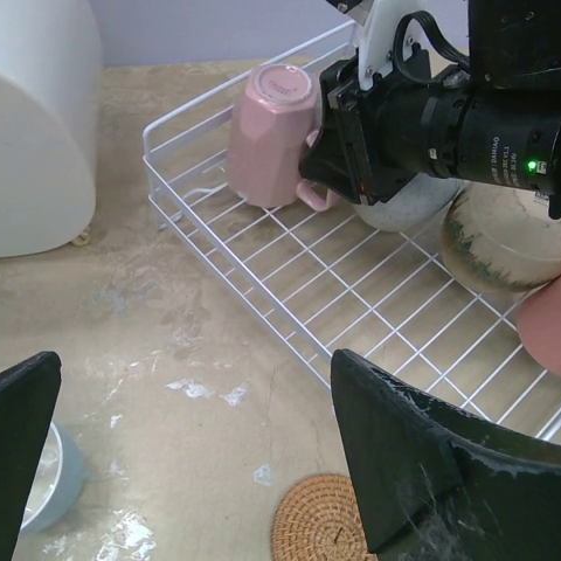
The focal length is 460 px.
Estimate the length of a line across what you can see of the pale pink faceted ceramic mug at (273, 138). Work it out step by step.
Actual size ≈ 12.7 cm
Edges: (261, 66), (285, 205)
Apparent size = sqrt((285 - 261)^2 + (205 - 66)^2) = 141 px
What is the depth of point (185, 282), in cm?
45.5
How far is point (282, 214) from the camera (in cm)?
49.4
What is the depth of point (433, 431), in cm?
8.1
